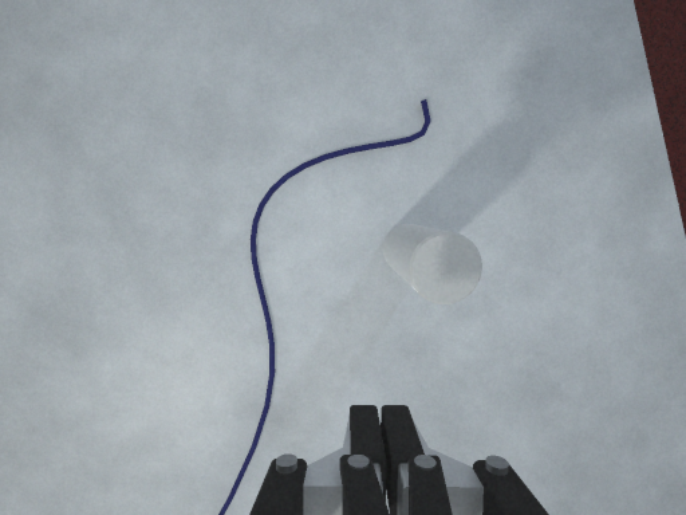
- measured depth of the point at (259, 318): 25.1 centimeters
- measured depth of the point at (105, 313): 24.8 centimeters
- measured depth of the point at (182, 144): 23.6 centimeters
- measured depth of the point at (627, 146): 24.5 centimeters
